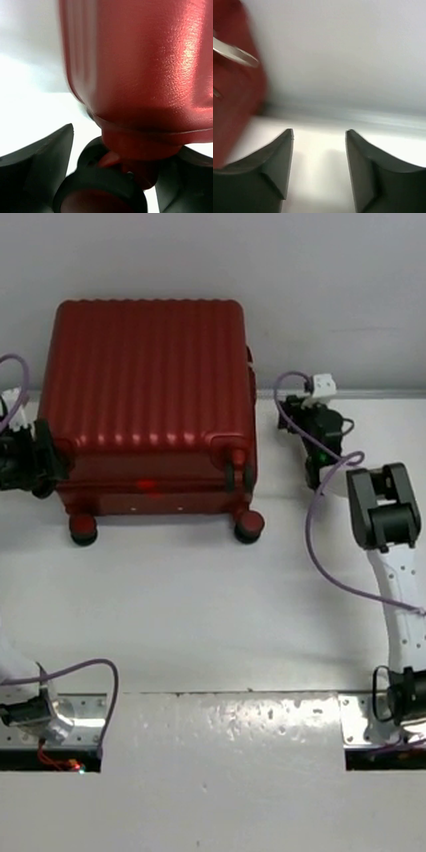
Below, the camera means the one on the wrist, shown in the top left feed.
sensor-to-wheel near <98, 186> distance (cm):
8.3
side shift to align with the wheel near <98, 186> (cm):
left by 0.3
